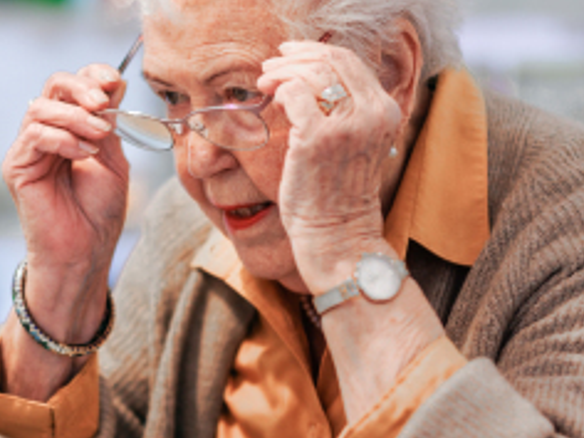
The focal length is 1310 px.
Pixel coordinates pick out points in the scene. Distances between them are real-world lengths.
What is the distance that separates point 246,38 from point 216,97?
0.21 ft

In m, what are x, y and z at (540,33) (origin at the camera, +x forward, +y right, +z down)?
(2.85, 0.53, -0.40)

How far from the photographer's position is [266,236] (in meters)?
1.26

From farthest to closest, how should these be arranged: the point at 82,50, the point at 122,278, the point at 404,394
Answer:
the point at 82,50 → the point at 122,278 → the point at 404,394

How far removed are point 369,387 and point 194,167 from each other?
0.29 metres

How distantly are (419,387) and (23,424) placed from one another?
1.43 ft

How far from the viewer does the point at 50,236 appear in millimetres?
1303

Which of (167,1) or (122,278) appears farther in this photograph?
(122,278)

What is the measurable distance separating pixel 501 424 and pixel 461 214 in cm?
29

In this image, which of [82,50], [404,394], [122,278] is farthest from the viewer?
[82,50]

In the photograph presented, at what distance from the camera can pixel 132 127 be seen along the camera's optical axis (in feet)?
4.17

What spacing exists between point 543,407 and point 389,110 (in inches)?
11.0

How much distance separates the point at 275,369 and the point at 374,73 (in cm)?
34

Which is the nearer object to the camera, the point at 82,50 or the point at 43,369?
the point at 43,369

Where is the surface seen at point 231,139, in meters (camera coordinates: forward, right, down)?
(1.21, -0.06, -0.07)

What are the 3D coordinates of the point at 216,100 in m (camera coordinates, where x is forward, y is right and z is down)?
(1.21, -0.07, -0.11)

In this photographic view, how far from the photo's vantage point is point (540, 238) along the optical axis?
1220mm

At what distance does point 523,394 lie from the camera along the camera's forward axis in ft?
3.74

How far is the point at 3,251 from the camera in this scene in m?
2.71

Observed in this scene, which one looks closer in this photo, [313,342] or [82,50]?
[313,342]

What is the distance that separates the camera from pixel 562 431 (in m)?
1.11

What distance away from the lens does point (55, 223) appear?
1310 mm

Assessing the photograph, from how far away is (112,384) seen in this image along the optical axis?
4.78 feet
